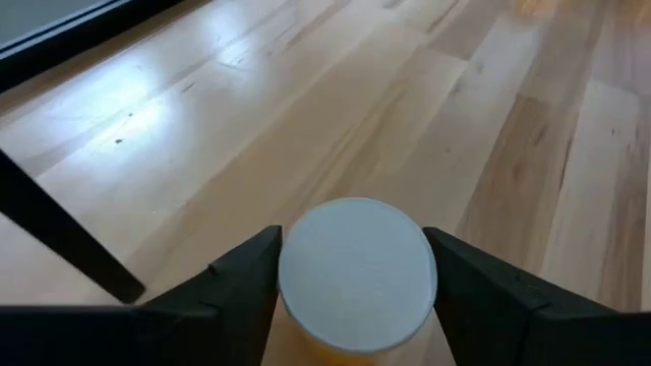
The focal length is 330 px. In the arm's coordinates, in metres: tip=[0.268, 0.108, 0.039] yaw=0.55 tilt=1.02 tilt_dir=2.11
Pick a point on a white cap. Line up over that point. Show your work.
White cap: pixel (358, 268)
Spot straight below the gripper: (358, 243)
Error right in the picture ≈ -0.002 m
Error up in the picture ≈ -0.014 m
Picture right, in the arm's axes = (cos(yaw), sin(yaw)) = (cos(0.55), sin(0.55)) = (0.853, 0.523)
Picture up, in the arm's axes = (-sin(yaw), cos(yaw)) = (-0.523, 0.853)
Move = error right × picture right + error up × picture up = -0.002 × (0.853, 0.523) + (-0.014) × (-0.523, 0.853) = (0.006, -0.013) m
New position = tip + move = (0.268, 0.108) + (0.006, -0.013) = (0.274, 0.095) m
Distance to move = √(0.006² + (-0.013)²) = 0.014 m
Already lined up (within 0.02 m)? 0.014 < 0.02, so yes
